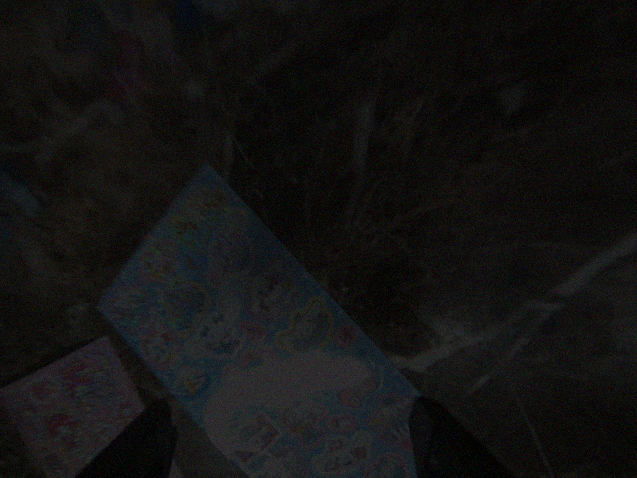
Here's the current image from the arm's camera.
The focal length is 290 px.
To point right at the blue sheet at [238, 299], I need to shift 2.3 centimetres to the left and 1.1 centimetres up.
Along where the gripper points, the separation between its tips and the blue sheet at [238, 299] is 3.9 centimetres.
